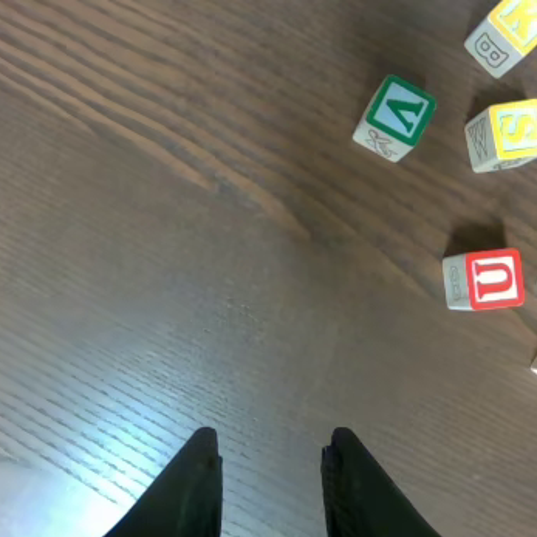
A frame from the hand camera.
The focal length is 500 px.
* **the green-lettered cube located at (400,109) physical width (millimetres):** 32
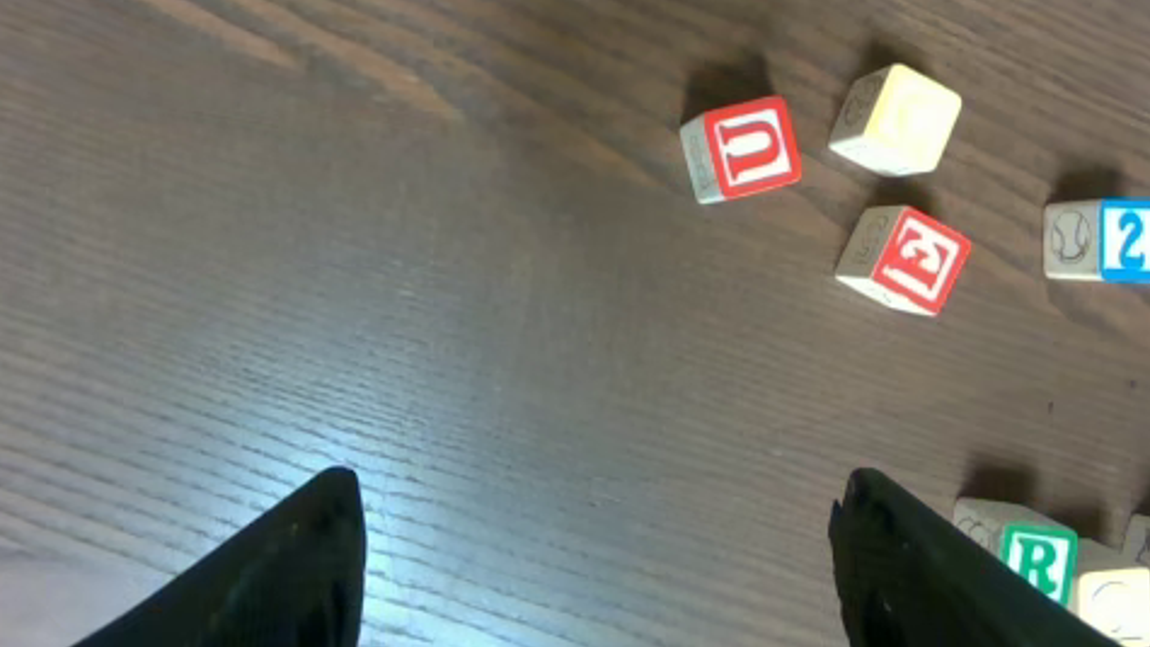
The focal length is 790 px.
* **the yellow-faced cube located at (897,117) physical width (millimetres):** 39
